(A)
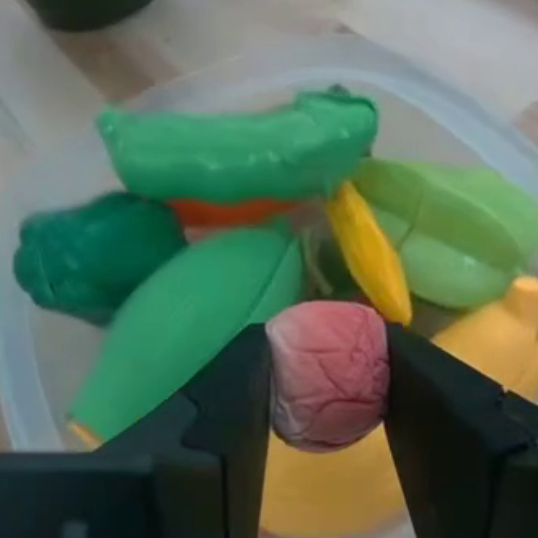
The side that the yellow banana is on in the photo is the right.
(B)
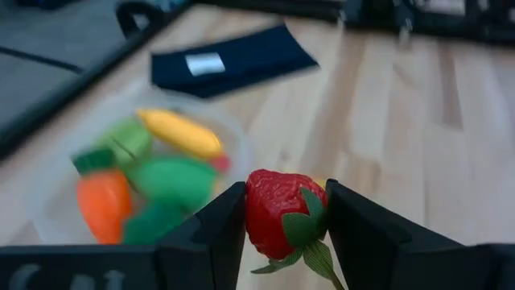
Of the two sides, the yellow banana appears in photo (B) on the left.
